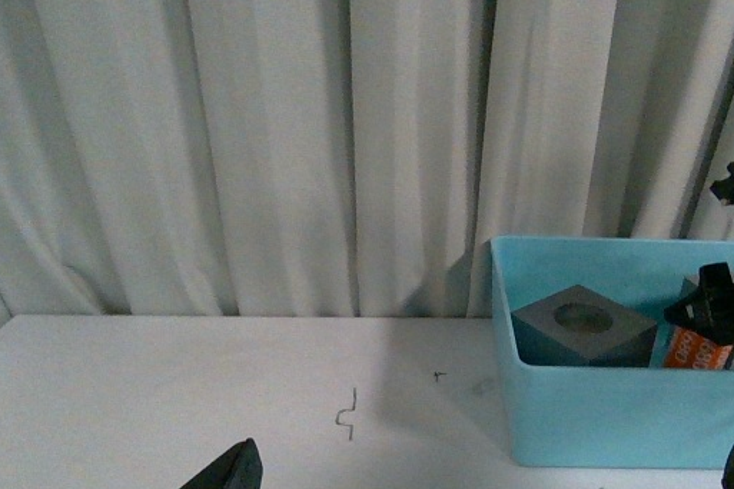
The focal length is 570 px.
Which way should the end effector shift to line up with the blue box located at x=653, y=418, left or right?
Right.
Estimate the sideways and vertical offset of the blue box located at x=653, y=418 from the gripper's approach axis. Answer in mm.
Right by 157 millimetres, down by 199 millimetres.
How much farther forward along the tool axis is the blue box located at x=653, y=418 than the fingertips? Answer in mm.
254 millimetres.
